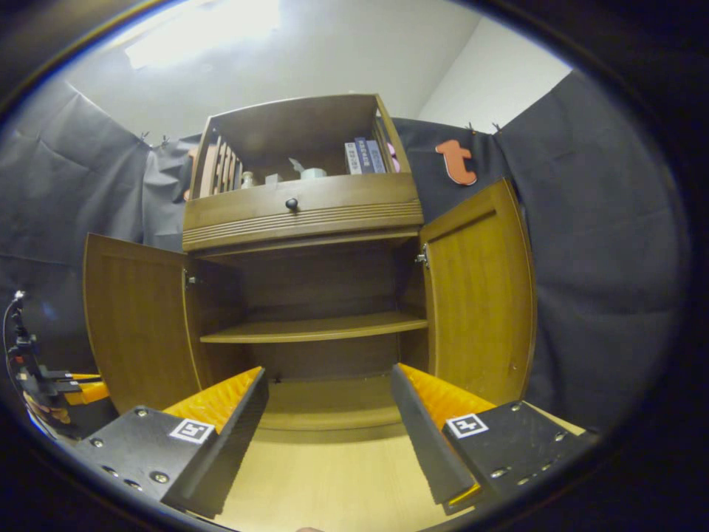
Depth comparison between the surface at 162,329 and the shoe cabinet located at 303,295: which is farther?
The shoe cabinet located at 303,295.
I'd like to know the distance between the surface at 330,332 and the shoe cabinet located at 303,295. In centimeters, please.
About 42.7 cm.
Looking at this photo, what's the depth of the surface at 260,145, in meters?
About 0.869 m.
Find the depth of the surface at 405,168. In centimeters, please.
About 63.9 cm.
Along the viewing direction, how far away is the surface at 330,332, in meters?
About 0.544 m.
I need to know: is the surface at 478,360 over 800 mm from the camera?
No.
